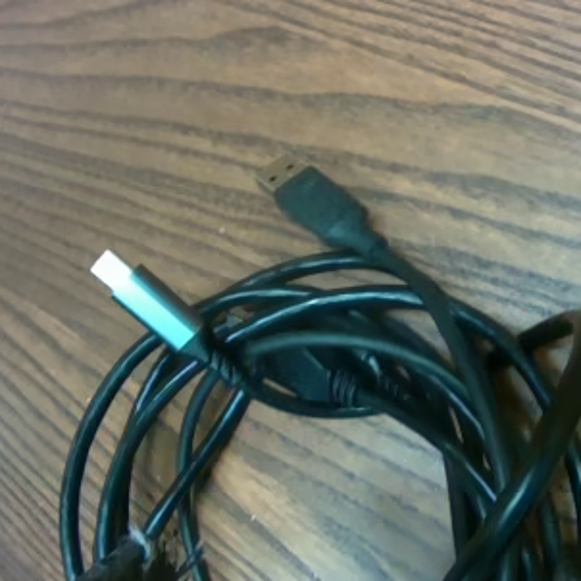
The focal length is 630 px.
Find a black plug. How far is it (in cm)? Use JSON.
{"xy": [320, 204], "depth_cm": 17.7}
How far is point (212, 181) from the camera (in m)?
0.197
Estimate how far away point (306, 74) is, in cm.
19.0
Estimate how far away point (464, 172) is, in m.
0.168
